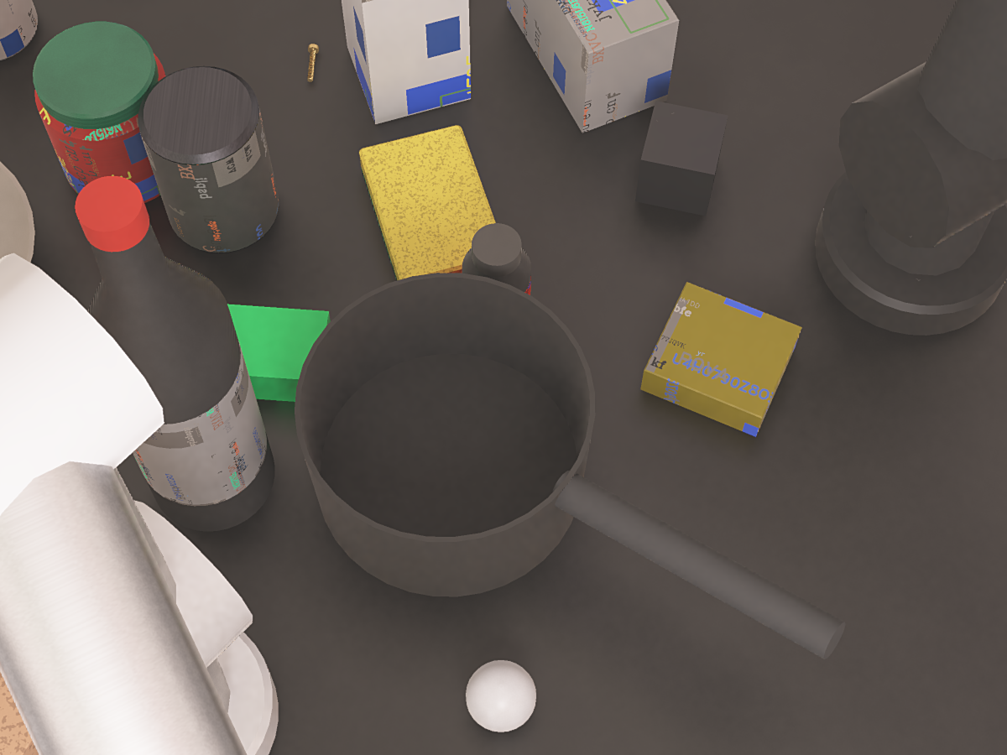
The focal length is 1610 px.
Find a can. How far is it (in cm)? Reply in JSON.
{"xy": [210, 158], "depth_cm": 97.0}
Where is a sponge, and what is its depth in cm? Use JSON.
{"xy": [425, 200], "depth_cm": 105.6}
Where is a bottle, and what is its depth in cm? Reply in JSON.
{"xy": [180, 364], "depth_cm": 80.3}
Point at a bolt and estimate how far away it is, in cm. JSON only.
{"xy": [312, 58], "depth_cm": 113.3}
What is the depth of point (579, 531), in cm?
97.6
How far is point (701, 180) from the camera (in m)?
1.046
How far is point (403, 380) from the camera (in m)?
1.018
